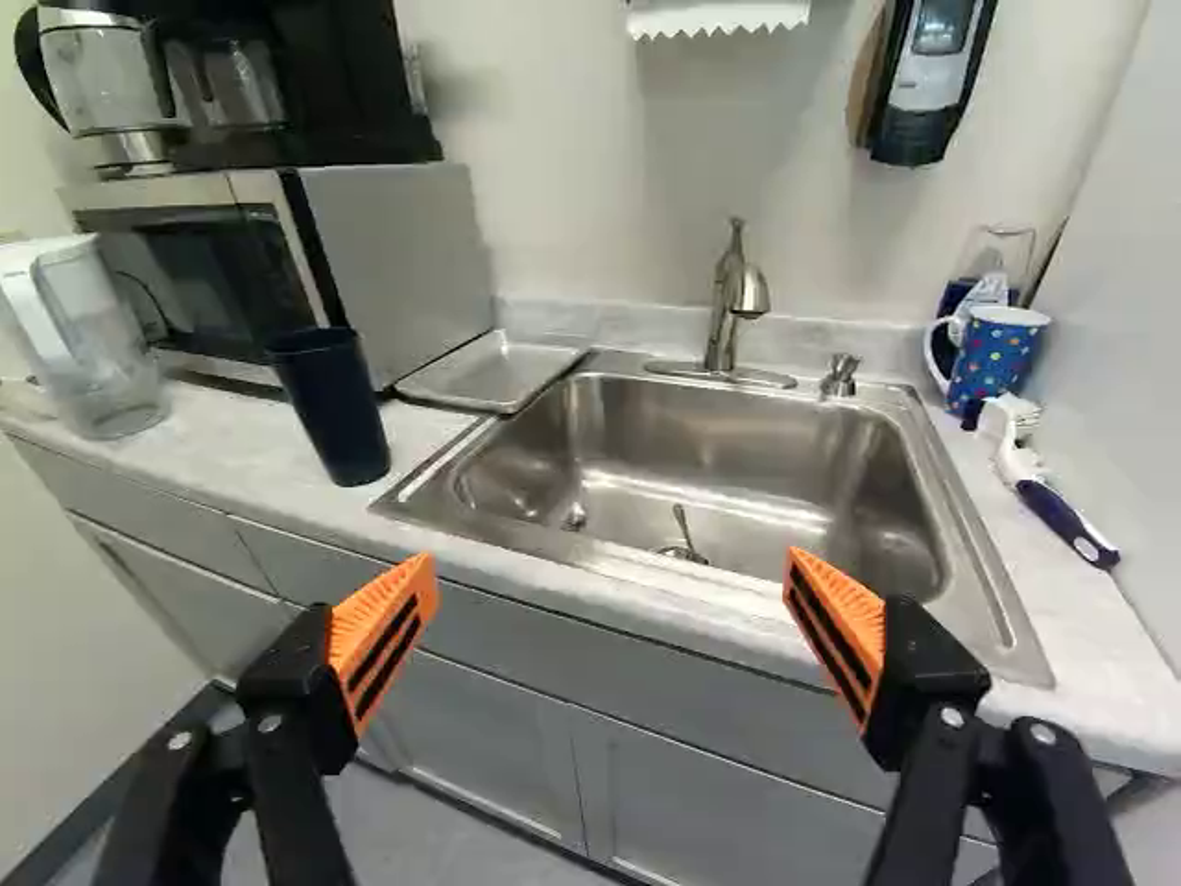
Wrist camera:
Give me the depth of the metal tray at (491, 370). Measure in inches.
32.3
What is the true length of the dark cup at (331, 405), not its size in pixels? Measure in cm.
18.5
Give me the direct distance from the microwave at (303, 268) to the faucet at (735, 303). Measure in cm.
53.4
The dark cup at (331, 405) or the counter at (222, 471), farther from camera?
counter
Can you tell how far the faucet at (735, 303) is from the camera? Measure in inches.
20.5
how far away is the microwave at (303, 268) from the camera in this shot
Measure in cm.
54.1
